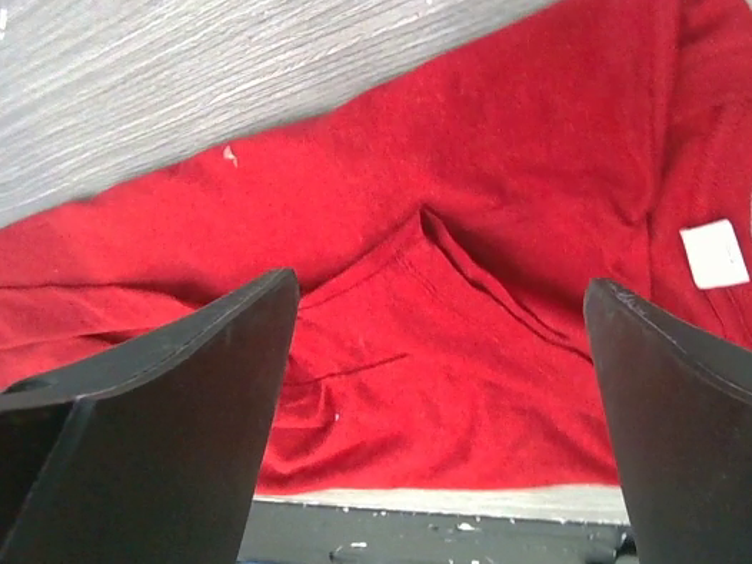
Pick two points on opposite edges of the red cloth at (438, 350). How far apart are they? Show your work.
Real size ≈ 22.7 cm
Endpoints: (339, 109), (494, 487)
Size in the image = √((494 - 339)² + (487 - 109)²) = 409 px
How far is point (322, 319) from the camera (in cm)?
31.8
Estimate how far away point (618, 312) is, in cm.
12.0
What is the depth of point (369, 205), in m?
0.290
